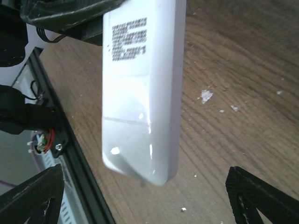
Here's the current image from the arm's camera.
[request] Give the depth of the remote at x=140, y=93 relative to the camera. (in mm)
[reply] approximately 101 millimeters
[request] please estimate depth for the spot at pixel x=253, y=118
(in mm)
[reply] approximately 228 millimeters
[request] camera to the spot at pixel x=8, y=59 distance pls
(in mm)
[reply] approximately 230 millimeters
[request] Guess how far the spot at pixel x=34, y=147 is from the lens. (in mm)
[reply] approximately 486 millimeters
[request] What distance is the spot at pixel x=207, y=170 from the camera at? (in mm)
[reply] approximately 246 millimeters
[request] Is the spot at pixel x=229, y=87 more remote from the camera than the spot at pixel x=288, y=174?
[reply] yep
